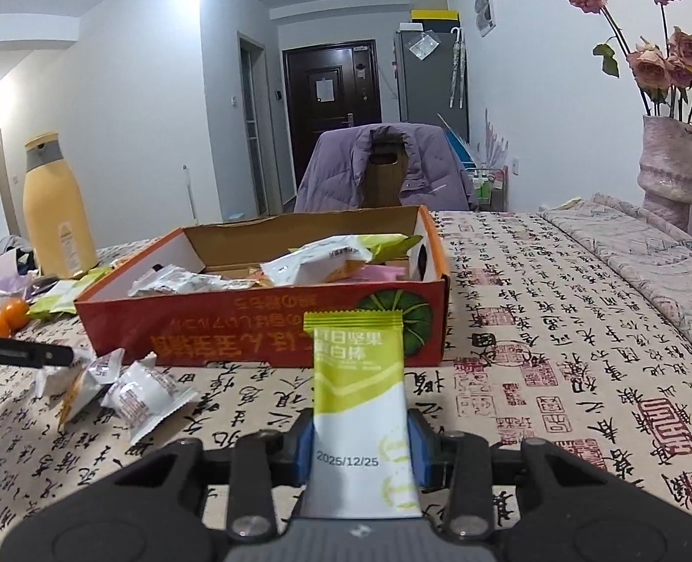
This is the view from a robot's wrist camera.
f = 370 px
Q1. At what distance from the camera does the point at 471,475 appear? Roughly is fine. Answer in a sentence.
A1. In this image, the depth of the point at 471,475 is roughly 3 in.

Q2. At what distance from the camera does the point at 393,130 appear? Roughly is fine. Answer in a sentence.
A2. In this image, the depth of the point at 393,130 is roughly 46 in.

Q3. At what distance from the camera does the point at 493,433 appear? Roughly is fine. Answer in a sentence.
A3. In this image, the depth of the point at 493,433 is roughly 8 in.

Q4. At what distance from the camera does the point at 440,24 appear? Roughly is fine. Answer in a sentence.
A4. In this image, the depth of the point at 440,24 is roughly 100 in.

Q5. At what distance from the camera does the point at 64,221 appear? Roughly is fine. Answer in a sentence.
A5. In this image, the depth of the point at 64,221 is roughly 23 in.

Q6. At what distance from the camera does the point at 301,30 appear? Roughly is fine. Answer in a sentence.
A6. In this image, the depth of the point at 301,30 is roughly 157 in.

